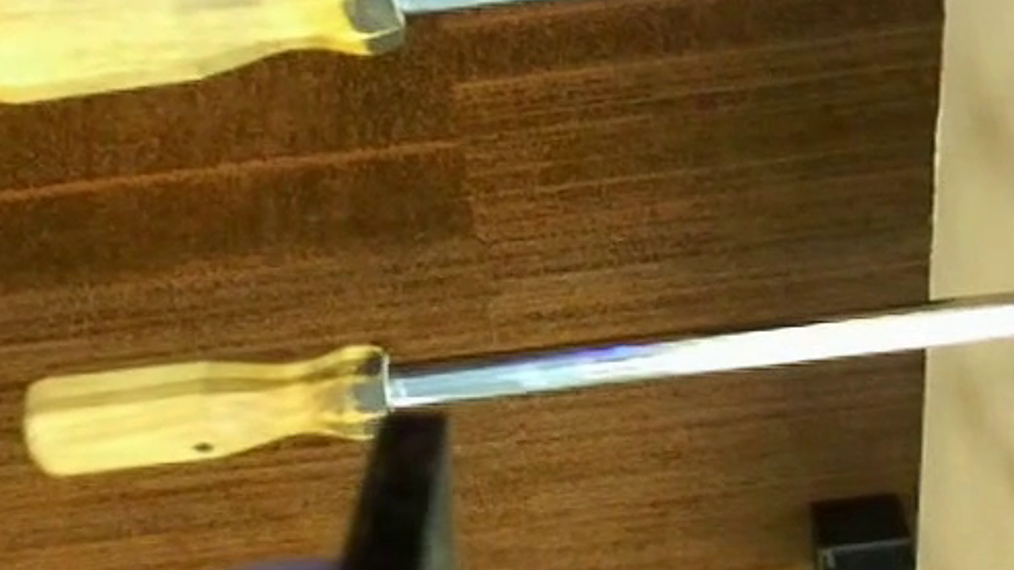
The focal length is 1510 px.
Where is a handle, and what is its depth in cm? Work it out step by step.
Location: (206, 408)
Edge pixels: (25, 431), (382, 389)
Span in the image = √((382 - 25)² + (431 - 389)²) = 359 px
Physical span ≈ 12.0 cm
Depth = focal length · physical span / span in the image = 1510 · 12.0 / 359 = 50.5 cm
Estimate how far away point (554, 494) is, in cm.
165.2
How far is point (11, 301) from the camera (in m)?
1.48
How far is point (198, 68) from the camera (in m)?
0.43
